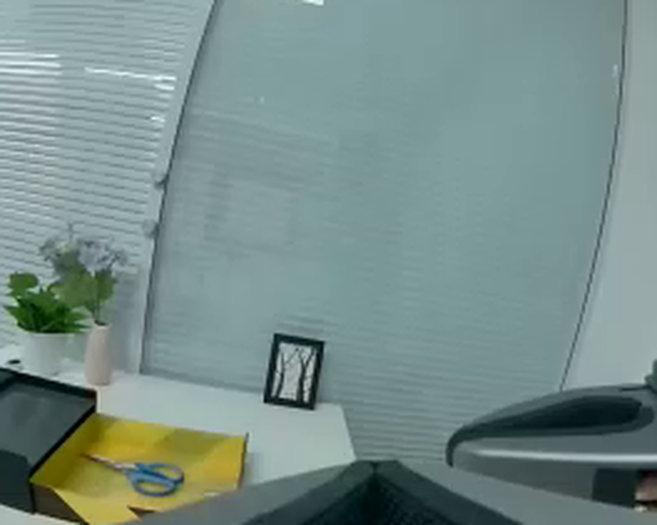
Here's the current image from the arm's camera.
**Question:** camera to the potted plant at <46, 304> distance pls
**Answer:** 0.684 metres

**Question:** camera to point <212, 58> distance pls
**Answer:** 0.785 metres

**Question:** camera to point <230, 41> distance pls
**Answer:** 0.784 metres

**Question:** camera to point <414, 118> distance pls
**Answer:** 0.811 metres

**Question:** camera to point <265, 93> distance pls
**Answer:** 0.795 metres

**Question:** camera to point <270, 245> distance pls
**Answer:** 0.815 metres

